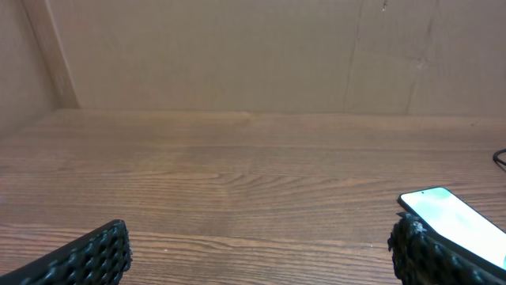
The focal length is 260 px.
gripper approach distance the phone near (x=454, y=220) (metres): 0.16
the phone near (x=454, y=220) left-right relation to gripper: right
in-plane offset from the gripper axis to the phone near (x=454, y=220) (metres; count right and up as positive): (0.24, -0.15)
